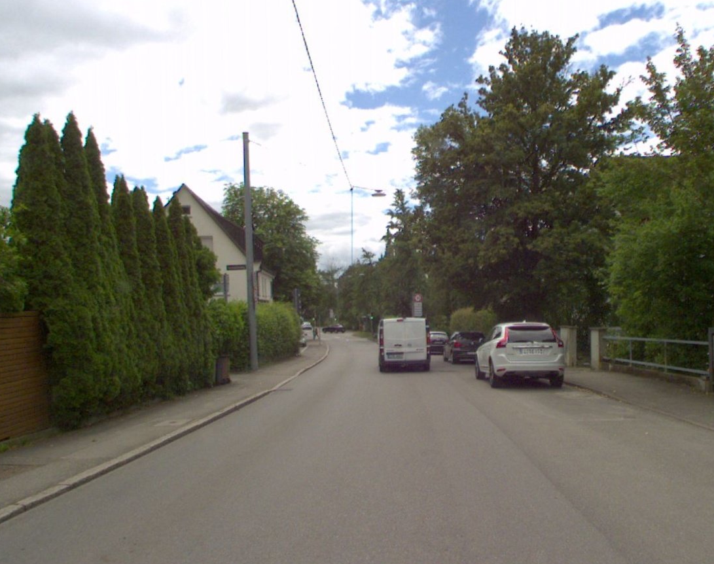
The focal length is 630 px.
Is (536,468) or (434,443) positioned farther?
(434,443)

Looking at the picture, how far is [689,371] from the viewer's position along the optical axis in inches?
567

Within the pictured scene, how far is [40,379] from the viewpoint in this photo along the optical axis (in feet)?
33.9

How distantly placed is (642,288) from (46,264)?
40.7 feet

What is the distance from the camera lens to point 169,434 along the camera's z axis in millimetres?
9956

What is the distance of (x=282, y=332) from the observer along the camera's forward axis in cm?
3205

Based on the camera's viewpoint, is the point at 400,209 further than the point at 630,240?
Yes

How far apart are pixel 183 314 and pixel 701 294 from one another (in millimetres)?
11955

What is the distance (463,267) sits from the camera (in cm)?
2781

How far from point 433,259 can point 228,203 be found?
39817 mm

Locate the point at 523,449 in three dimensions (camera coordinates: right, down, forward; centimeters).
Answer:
(212, 209, 773)

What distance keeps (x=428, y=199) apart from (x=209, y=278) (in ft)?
46.1

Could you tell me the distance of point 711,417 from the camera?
9416 millimetres

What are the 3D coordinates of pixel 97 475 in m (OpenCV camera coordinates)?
(-2.93, 2.20, 7.37)

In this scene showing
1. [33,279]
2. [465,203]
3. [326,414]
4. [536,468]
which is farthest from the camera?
[465,203]

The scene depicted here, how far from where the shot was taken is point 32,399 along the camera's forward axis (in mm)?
9928

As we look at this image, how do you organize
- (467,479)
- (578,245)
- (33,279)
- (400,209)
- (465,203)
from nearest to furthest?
(467,479), (33,279), (578,245), (465,203), (400,209)

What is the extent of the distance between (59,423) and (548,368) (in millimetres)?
10566

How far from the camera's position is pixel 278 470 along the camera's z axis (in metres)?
6.98

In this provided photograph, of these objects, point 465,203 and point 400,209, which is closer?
point 465,203

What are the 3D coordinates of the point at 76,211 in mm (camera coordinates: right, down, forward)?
(-4627, -1133, 11125)

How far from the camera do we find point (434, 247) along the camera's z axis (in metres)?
28.1

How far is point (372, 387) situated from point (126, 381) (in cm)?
652
